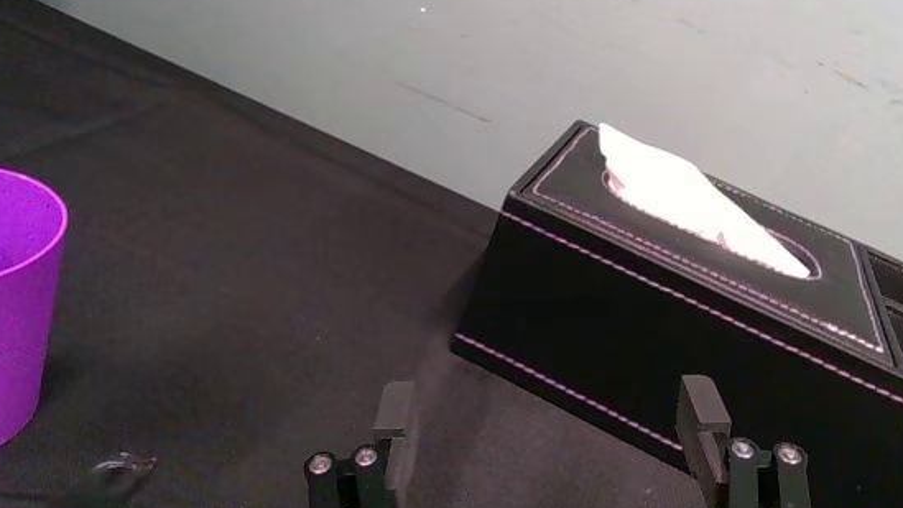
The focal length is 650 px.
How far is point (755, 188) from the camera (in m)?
0.653
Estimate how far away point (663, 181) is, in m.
0.311
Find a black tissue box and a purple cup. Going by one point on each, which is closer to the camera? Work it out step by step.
Black tissue box: at (713, 286), depth ~ 26.6 cm
Purple cup: at (4, 301), depth ~ 17.9 cm
Depths: 17.9 < 26.6
Closer: purple cup
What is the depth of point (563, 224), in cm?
27.6
